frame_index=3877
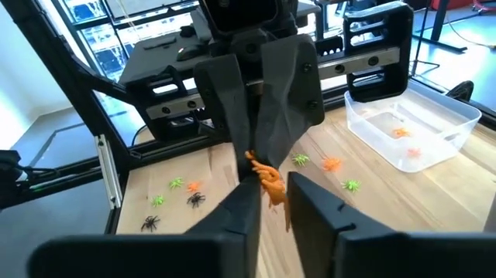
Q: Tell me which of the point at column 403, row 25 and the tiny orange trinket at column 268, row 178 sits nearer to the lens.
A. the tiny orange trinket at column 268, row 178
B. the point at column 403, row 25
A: A
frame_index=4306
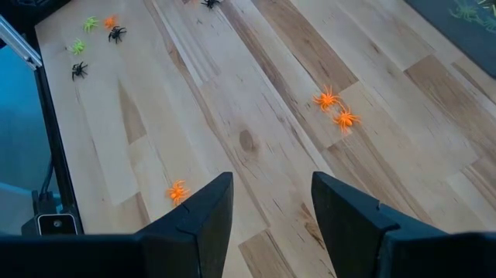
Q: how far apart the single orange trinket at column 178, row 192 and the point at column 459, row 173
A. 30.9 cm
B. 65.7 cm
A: A
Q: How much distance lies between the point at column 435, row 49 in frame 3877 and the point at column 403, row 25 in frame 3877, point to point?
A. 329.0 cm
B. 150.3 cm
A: A
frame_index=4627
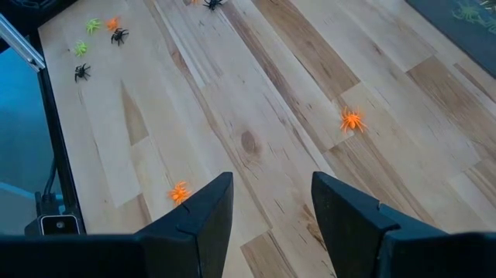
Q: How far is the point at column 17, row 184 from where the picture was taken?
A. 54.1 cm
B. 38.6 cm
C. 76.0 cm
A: B
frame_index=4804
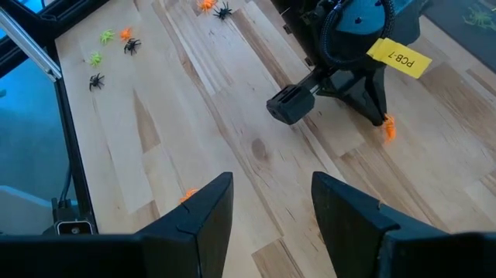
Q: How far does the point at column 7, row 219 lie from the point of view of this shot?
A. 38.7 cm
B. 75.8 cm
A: A
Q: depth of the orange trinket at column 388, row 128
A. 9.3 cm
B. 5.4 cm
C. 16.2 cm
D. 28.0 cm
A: D
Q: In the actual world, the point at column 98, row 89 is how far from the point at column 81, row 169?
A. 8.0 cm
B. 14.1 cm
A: B
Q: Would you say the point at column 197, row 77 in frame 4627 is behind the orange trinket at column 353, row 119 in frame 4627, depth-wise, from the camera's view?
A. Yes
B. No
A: A
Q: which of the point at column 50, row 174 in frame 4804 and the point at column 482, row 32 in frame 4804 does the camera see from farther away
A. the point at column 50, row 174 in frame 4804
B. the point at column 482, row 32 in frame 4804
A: A
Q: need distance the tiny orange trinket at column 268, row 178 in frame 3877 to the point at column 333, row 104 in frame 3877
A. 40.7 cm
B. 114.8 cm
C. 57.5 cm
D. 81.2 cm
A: C
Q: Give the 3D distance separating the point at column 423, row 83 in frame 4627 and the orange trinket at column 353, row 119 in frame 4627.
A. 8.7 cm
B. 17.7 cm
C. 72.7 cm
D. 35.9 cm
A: A
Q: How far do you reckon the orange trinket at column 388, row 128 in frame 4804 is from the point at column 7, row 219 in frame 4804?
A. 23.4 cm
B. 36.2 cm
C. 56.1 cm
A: C
